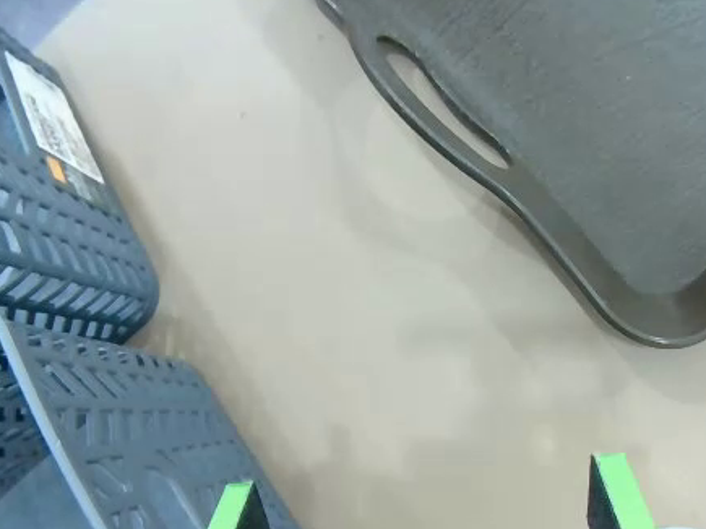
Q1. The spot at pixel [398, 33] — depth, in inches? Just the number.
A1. 10.6

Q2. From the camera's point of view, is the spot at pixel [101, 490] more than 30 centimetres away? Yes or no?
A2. No

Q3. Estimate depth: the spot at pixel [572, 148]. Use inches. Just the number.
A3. 9.5

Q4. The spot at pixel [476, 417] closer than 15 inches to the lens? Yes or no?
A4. Yes

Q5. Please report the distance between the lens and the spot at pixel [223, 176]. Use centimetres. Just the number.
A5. 28.8

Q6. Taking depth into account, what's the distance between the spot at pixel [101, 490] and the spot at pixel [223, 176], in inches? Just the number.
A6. 7.1

